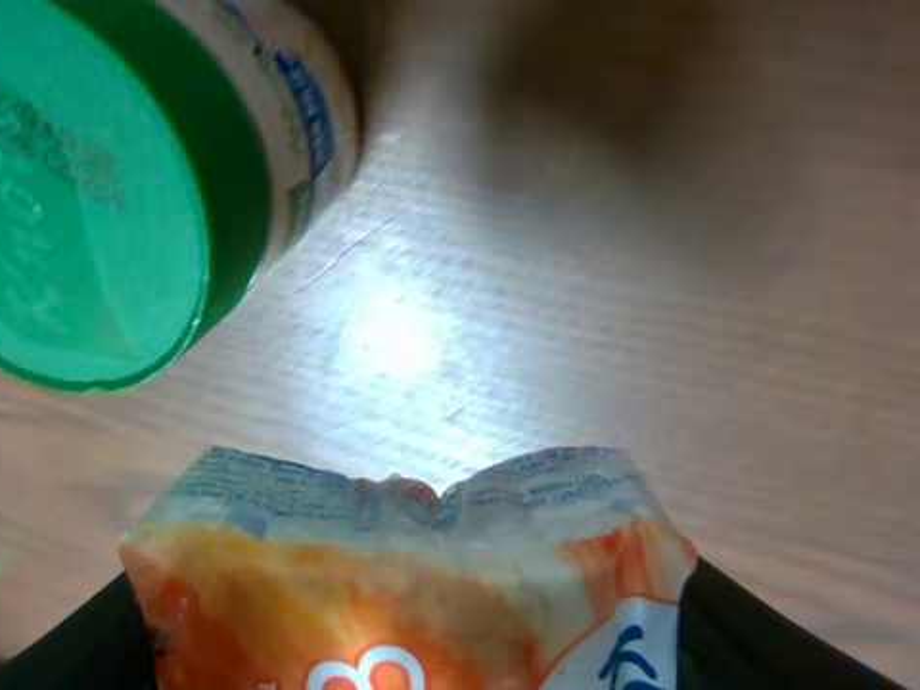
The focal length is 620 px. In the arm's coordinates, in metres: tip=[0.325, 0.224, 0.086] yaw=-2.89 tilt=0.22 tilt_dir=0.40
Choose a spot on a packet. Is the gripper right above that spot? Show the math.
Packet: pixel (326, 581)
Where the gripper would land: (469, 317)
Gap right in the image ≈ -0.004 m
Gap up in the image ≈ 0.018 m (as if seen from straight overhead; perspective puts the point's pixel below the landing spot)
Image right, in the arm's axes = (cos(yaw), sin(yaw)) = (cos(-2.89), sin(-2.89)) = (-0.969, -0.249)
Image up, in the arm's axes = (-sin(yaw), cos(yaw)) = (0.249, -0.969)
Move = gap right × image right + gap up × image up = -0.004 × (-0.969, -0.249) + 0.018 × (0.249, -0.969) = (0.008, -0.016) m
New position = tip + move = (0.325, 0.224) + (0.008, -0.016) = (0.333, 0.208) m
Length of the move = √(0.008² + (-0.016)²) = 0.018 m
Lined up (within 0.02 m)? 0.018 < 0.02, so yes
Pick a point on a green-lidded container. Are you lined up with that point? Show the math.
Green-lidded container: pixel (91, 146)
Where the gripper would land: (469, 317)
Gap right in the image ≈ -0.048 m
Gap up in the image ≈ 0.059 m
Image right, in the arm's axes = (cos(yaw), sin(yaw)) = (cos(-2.89), sin(-2.89)) = (-0.969, -0.249)
Image up, in the arm's axes = (-sin(yaw), cos(yaw)) = (0.249, -0.969)
Move = gap right × image right + gap up × image up = -0.048 × (-0.969, -0.249) + 0.059 × (0.249, -0.969) = (0.061, -0.045) m
New position = tip + move = (0.325, 0.224) + (0.061, -0.045) = (0.386, 0.179) m
Length of the move = √(0.061² + (-0.045)²) = 0.076 m
Lined up (within 0.02 m)? 0.076 ≥ 0.02, so no
